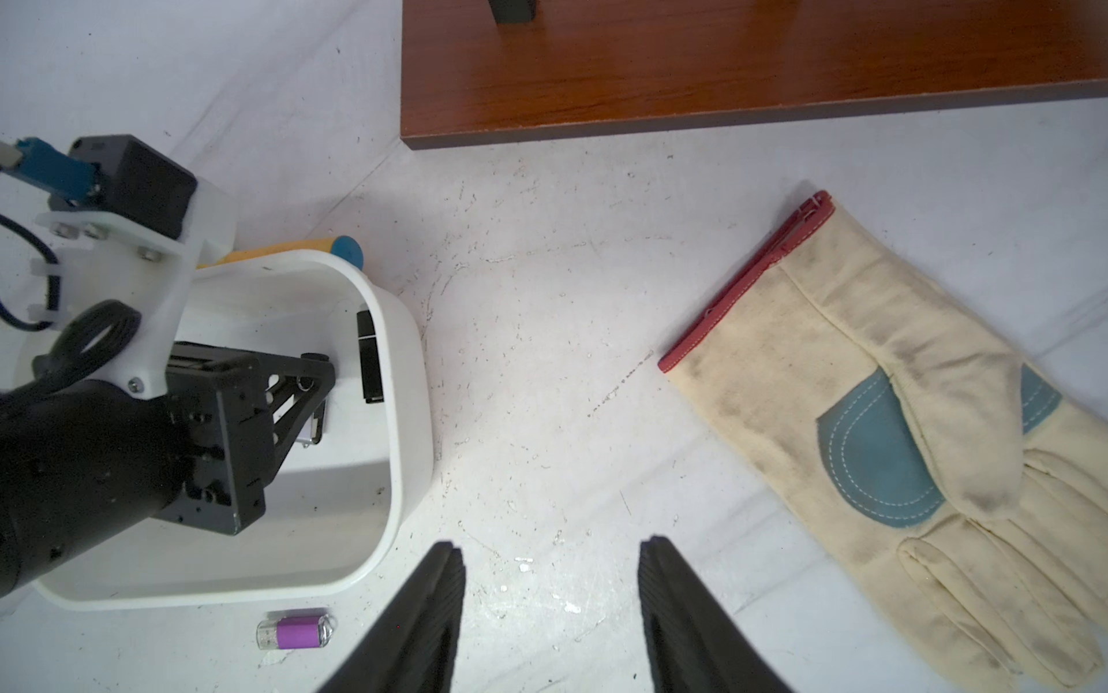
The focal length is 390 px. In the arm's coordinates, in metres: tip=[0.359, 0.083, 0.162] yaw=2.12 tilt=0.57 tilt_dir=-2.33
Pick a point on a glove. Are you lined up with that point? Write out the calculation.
Glove: at (870, 421)
Where the gripper would land: (588, 451)
Offset right in the picture ≈ 0.152 m
Offset up in the picture ≈ 0.022 m
Picture right, in the arm's axes = (cos(yaw), sin(yaw)) = (cos(2.12), sin(2.12)) = (-0.522, 0.853)
Picture up, in the arm's axes = (-sin(yaw), cos(yaw)) = (-0.853, -0.522)
Move = offset right × picture right + offset up × picture up = 0.152 × (-0.522, 0.853) + 0.022 × (-0.853, -0.522) = (-0.098, 0.118) m
Target = tip + move = (0.359, 0.083) + (-0.098, 0.118) = (0.261, 0.201) m
Distance to move = √((-0.098)² + 0.118²) = 0.153 m
Lined up (within 0.02 m)? 0.153 ≥ 0.02, so no
